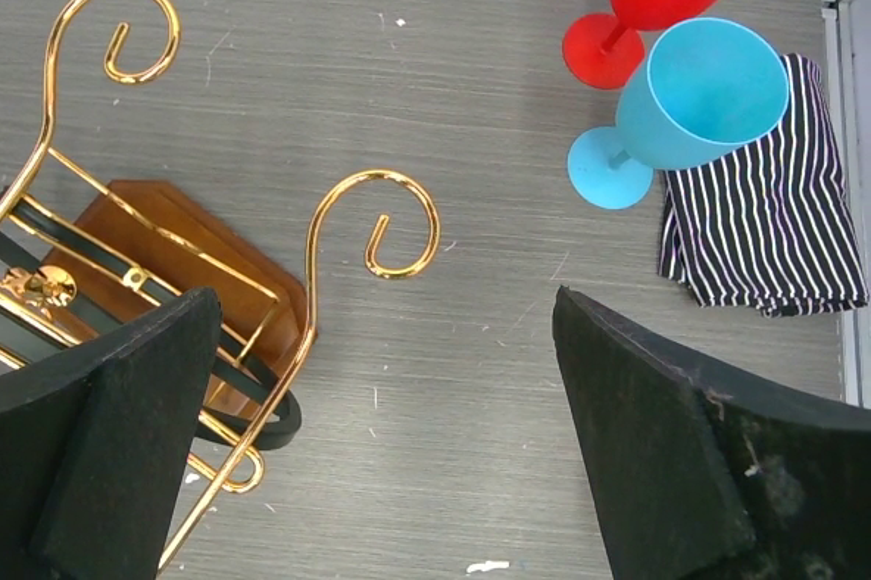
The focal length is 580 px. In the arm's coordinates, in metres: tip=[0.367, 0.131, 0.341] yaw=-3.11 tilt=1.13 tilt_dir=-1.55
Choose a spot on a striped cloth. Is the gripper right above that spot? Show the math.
Striped cloth: pixel (758, 230)
Spot straight below the gripper: (381, 360)
Error right in the image ≈ 0.311 m
Error up in the image ≈ 0.101 m
Image right, in the arm's axes = (cos(yaw), sin(yaw)) = (cos(-3.11), sin(-3.11)) = (-1.000, -0.032)
Image up, in the arm's axes = (-sin(yaw), cos(yaw)) = (0.032, -1.000)
Move = error right * image right + error up * image up = 0.311 * (-1.000, -0.032) + 0.101 * (0.032, -1.000) = (-0.308, -0.111) m
Target = tip + move = (0.367, 0.131) + (-0.308, -0.111) = (0.059, 0.020) m
Distance to move = sqrt((-0.308)^2 + (-0.111)^2) = 0.327 m
Lined up (within 0.02 m)? 0.327 >= 0.02, so no
